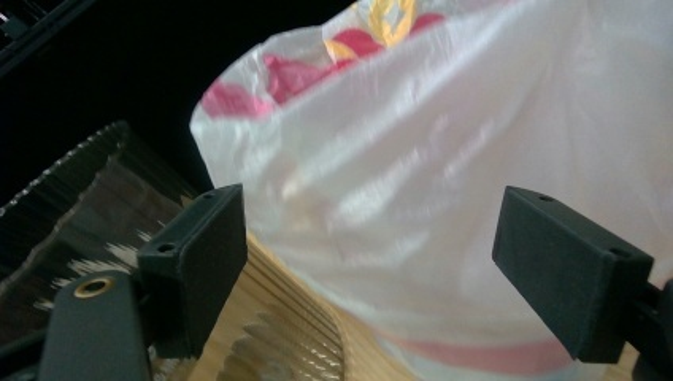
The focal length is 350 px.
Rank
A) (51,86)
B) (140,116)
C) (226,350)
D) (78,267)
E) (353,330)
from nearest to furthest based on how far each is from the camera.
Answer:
(78,267) → (226,350) → (353,330) → (51,86) → (140,116)

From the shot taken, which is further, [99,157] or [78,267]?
[99,157]

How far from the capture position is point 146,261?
0.213 feet

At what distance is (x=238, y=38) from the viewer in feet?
3.569

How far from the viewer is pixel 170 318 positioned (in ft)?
0.225

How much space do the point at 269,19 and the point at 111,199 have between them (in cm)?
111.0

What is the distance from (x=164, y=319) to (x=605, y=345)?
3.49 inches

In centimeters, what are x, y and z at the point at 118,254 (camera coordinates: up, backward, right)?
(-3.0, -16.1, -10.2)

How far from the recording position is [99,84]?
94.5 centimetres

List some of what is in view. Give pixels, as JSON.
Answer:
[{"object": "bag", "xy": [443, 173]}]

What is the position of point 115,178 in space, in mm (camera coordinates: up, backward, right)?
(6, -166, -107)

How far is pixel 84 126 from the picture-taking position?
37.92 inches

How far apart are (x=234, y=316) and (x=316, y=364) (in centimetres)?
9.4

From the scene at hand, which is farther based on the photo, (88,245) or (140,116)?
(140,116)

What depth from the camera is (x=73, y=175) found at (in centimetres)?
26.3

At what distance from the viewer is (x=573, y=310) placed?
0.236ft

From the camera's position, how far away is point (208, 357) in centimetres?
19.8

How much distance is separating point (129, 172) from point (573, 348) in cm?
19.5
